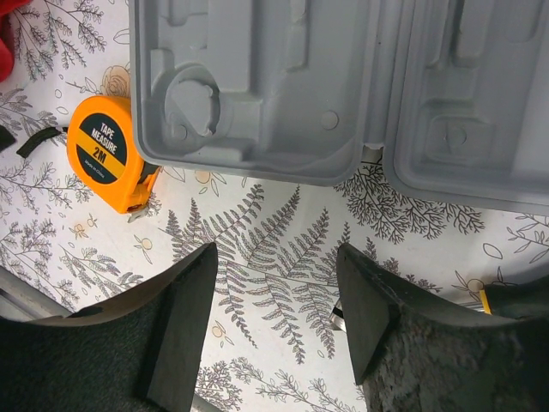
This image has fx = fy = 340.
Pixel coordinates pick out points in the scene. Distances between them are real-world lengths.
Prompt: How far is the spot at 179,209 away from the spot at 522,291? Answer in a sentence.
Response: I'd say 17.6 cm.

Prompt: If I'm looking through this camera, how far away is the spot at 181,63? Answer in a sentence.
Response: Its depth is about 17.3 cm.

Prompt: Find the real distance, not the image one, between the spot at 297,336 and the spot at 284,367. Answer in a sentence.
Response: It's about 2.4 cm.

